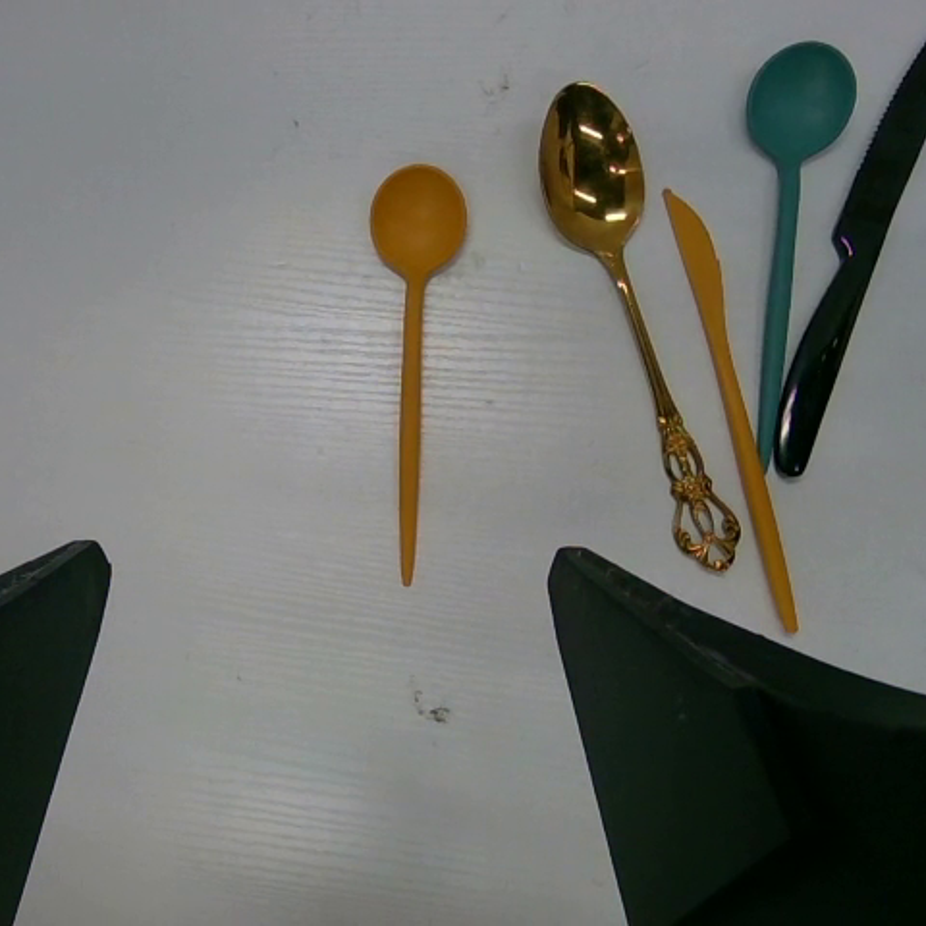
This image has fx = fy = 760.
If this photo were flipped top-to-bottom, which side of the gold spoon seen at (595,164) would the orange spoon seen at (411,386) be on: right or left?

left

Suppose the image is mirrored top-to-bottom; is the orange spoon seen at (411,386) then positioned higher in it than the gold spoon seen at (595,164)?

yes

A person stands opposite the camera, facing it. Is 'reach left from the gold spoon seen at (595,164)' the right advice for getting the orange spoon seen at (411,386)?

no

